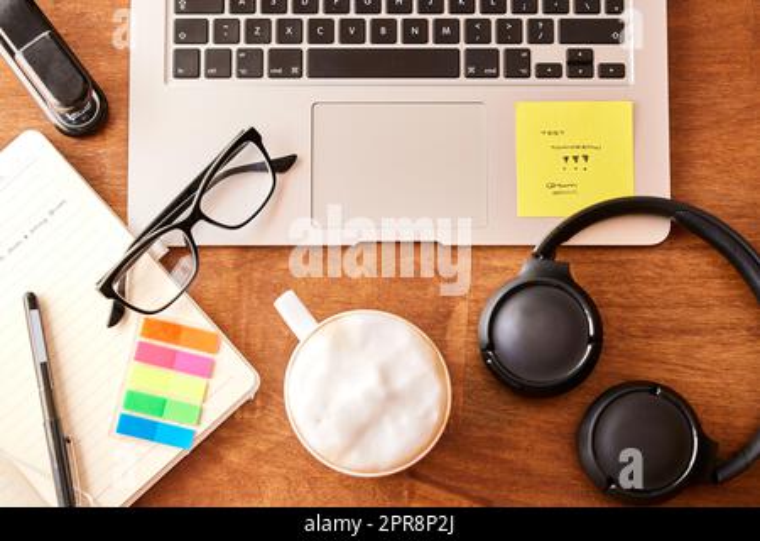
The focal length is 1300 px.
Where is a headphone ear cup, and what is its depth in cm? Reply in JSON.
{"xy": [642, 443], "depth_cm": 78.2}
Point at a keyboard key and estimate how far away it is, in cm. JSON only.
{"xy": [384, 63], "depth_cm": 82.2}
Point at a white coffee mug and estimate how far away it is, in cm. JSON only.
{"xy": [363, 389], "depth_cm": 75.9}
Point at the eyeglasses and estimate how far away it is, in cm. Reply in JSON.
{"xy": [178, 220], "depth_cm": 81.2}
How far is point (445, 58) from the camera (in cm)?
82.3
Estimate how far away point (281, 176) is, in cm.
82.4
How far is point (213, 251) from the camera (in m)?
0.83
